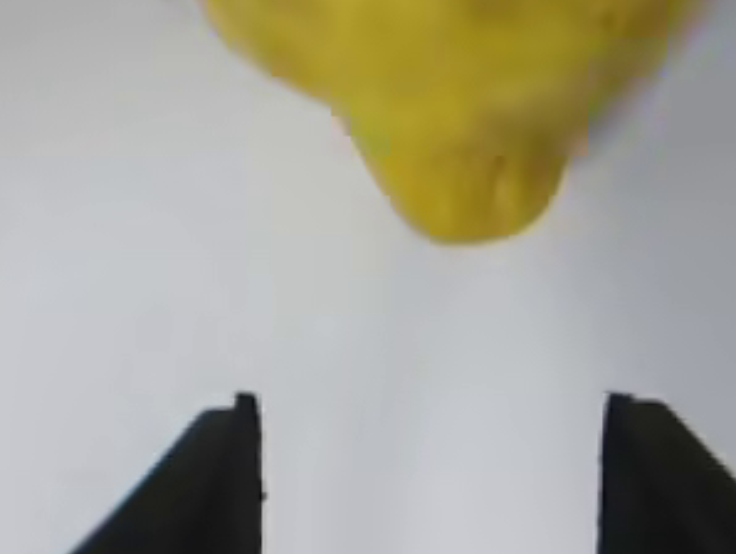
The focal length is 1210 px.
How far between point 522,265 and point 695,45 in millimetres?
48

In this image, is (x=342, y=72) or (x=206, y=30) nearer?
(x=342, y=72)

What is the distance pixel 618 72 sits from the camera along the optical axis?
141 mm

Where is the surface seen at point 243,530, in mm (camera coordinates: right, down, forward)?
(-11, 22, 109)

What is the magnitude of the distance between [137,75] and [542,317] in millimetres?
82

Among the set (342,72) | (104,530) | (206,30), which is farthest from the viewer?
(206,30)

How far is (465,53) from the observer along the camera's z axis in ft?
0.435

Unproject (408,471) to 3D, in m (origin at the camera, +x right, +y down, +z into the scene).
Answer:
(0.008, 0.036, 0.229)

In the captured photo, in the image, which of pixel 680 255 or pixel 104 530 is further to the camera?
pixel 680 255

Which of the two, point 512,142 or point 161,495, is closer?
point 161,495

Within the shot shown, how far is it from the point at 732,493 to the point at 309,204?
126 mm

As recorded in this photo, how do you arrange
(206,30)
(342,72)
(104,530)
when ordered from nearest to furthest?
1. (104,530)
2. (342,72)
3. (206,30)

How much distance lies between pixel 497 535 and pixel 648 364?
4.5cm

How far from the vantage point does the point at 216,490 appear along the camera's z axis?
9.9 cm

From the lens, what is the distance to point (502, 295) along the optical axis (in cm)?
21.4

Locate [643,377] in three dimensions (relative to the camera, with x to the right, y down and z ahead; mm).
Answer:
(50, 18, 217)

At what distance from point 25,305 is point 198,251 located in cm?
3.4

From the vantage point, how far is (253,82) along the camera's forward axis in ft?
0.676

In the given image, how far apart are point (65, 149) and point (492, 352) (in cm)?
8.3

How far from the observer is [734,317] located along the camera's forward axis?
8.29 inches

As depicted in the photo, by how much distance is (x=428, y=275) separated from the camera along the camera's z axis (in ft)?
0.704

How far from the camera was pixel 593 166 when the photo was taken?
204 millimetres

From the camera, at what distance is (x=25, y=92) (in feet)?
0.692
